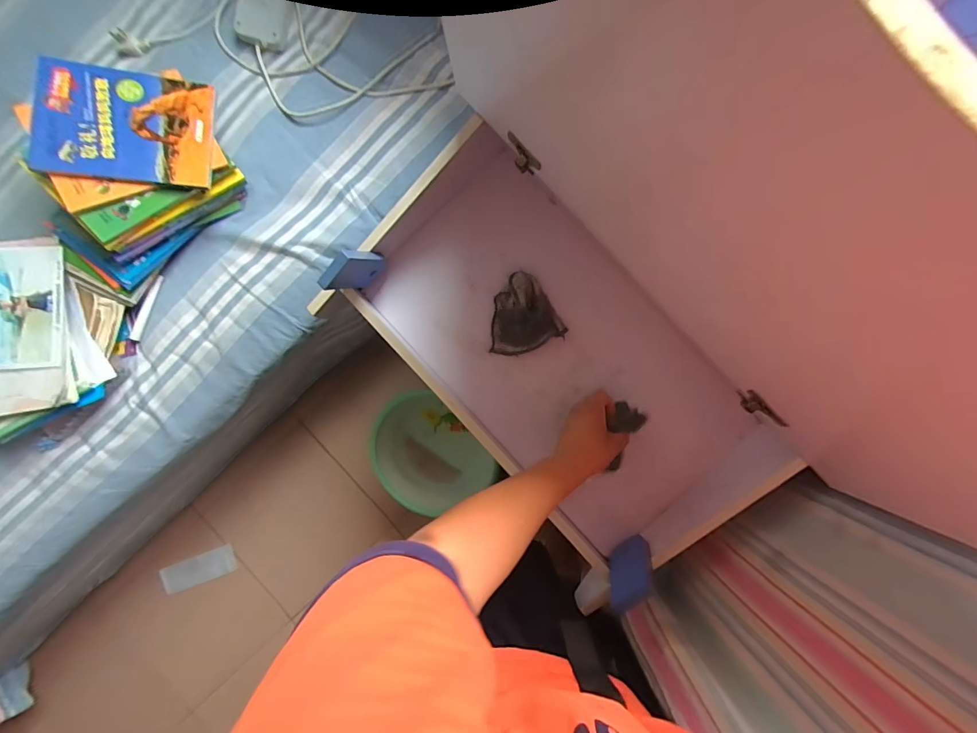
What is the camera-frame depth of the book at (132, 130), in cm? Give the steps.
Edges: (31, 113), (213, 134)
Real size across the line of sight ≈ 29.1 cm
Size in the image = √((213 − 31)² + (134 − 113)²) = 183 px
Focal length ≈ 430 px
Depth = focal length × real size ÷ size in the image = 430 × 29.1 ÷ 183 = 68.4 cm
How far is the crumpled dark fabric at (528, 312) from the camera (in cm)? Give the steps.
Edges: (521, 270), (521, 355)
Real size across the line of sight ≈ 13.1 cm
Size in the image = 355 − 270 = 85 px
Depth = focal length × real size ÷ size in the image = 430 × 13.1 ÷ 85 = 66.3 cm
